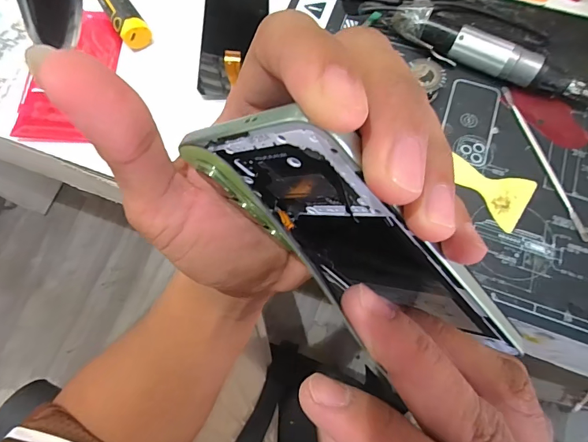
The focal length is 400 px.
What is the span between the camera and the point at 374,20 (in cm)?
42.5

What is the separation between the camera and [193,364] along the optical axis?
0.243 m

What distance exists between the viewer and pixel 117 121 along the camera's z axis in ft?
0.389

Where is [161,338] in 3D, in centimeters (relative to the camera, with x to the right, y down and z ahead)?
(-8.0, 7.0, 24.3)

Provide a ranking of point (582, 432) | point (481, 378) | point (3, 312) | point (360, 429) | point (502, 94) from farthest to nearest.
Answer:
point (3, 312)
point (582, 432)
point (502, 94)
point (481, 378)
point (360, 429)

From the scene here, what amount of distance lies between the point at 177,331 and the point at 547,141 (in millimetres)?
366

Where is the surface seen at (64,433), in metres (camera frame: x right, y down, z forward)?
(-0.146, 0.135, 0.259)

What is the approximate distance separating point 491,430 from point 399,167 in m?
0.083

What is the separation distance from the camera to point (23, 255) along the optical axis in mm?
1156

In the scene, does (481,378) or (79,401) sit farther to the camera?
(79,401)

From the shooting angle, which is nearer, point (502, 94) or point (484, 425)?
point (484, 425)

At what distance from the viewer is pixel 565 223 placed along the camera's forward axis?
0.359 meters

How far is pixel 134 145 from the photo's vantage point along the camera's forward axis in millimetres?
127

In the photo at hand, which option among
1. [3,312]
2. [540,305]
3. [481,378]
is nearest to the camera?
[481,378]

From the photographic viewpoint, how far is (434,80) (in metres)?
0.378

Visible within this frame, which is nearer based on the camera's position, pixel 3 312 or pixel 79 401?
pixel 79 401

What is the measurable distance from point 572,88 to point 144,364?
0.425m

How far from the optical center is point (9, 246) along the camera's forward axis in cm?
116.1

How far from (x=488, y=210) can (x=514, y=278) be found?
6.2cm

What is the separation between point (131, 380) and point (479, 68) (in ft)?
1.322

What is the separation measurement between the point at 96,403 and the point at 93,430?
0.052ft

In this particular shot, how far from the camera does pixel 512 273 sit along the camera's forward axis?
1.146 feet

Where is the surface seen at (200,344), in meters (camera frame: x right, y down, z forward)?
(-0.054, 0.071, 0.235)
